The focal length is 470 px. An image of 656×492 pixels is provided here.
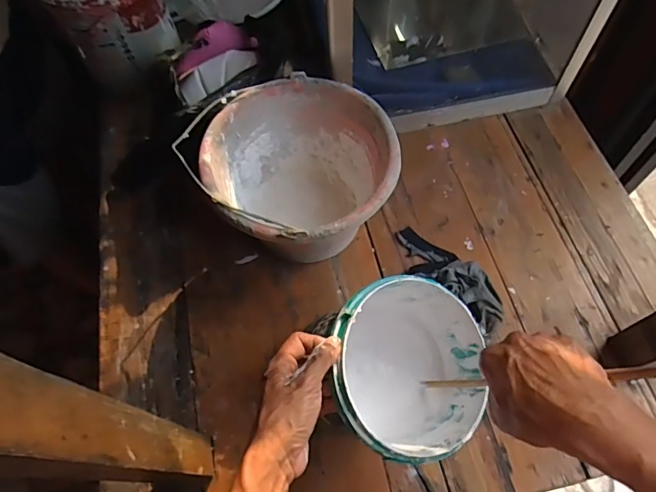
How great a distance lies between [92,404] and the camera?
30.2 centimetres

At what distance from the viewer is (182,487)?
559mm

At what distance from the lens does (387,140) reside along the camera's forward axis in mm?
597

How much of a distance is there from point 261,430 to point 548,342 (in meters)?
0.228

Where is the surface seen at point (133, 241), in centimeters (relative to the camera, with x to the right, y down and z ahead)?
(-30.0, -0.6, 72.8)

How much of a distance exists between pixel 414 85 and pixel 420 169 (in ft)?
0.456

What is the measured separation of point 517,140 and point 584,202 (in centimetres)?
14.7

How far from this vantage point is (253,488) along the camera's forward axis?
0.338 metres

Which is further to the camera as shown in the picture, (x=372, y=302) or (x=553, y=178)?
(x=553, y=178)

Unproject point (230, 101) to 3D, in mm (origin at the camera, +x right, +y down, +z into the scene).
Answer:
(-130, -192, 628)

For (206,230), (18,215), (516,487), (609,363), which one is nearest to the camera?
(516,487)

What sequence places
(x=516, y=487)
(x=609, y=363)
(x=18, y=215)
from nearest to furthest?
(x=516, y=487) < (x=609, y=363) < (x=18, y=215)

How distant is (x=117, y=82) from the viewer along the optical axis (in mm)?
823

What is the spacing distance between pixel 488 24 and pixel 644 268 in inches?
24.36

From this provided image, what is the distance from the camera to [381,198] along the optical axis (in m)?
0.552

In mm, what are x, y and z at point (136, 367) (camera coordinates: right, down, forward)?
(-257, 162, 634)

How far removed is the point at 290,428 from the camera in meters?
0.359

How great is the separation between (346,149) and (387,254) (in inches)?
6.54

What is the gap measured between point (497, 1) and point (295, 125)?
55.6 centimetres

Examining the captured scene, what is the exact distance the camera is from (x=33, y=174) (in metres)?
0.987

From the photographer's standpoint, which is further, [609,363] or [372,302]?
[609,363]

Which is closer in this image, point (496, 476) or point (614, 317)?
point (496, 476)

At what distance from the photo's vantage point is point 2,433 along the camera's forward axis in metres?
0.216
